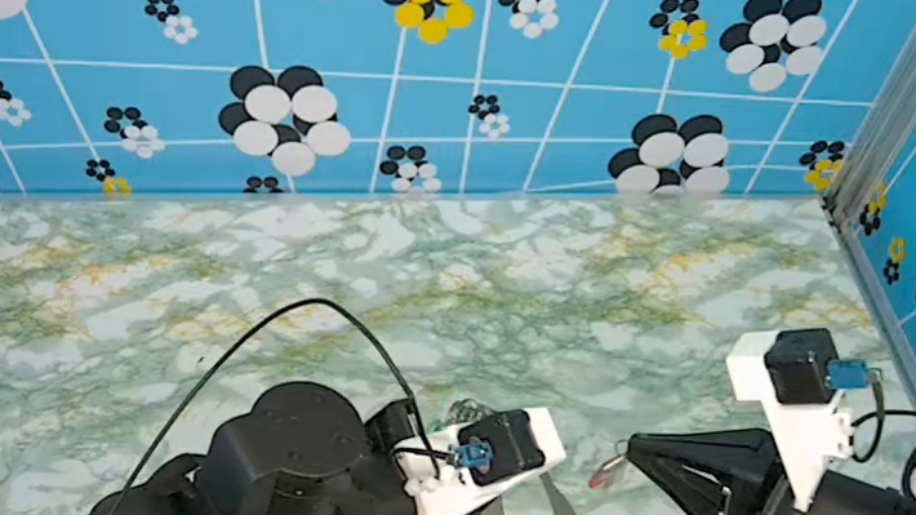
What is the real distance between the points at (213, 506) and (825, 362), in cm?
31.7
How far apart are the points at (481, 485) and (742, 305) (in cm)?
76.6
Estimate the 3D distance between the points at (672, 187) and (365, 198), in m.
0.407
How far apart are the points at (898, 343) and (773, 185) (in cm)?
24.9
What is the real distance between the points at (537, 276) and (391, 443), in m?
0.637
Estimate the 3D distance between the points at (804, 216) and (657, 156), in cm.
20.0
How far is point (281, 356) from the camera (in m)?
1.072
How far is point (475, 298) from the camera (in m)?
1.126
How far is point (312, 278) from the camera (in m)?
1.146
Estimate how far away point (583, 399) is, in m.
1.036
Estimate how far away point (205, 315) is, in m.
1.116
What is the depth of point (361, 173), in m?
1.248
